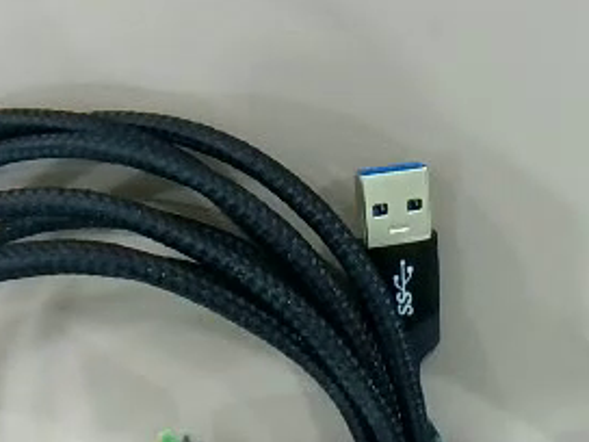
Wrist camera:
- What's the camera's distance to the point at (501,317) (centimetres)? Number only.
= 13.9
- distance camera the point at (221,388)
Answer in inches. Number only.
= 5.9
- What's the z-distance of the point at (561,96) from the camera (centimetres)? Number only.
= 12.6
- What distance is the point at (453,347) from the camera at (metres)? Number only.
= 0.142
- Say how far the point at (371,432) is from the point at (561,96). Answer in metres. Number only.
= 0.065
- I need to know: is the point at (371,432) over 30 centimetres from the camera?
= no
